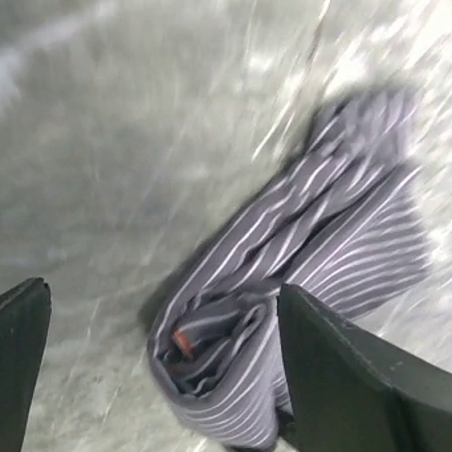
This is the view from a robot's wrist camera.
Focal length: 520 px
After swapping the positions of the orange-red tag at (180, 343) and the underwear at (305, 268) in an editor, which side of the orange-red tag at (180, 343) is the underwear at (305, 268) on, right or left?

left

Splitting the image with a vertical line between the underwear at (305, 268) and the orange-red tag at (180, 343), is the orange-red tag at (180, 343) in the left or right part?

left

